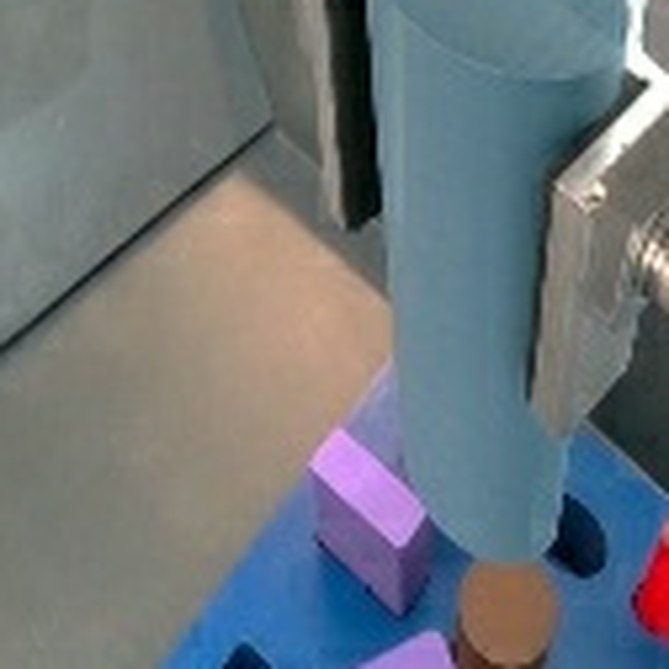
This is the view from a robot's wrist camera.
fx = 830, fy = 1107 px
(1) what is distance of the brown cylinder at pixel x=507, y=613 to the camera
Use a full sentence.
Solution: The camera is separated from the brown cylinder at pixel x=507, y=613 by 326mm.
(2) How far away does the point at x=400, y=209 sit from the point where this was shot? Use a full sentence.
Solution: The estimated depth of the point at x=400, y=209 from the camera is 131mm.
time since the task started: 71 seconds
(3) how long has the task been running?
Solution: 71 seconds
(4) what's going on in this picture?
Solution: a gripper is holding a blue-grey cylinder above a blue board that has purple blocks, a brown peg and something red on it.
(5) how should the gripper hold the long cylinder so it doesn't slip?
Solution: firmly, from both sides
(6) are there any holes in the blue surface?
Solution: yes, there are
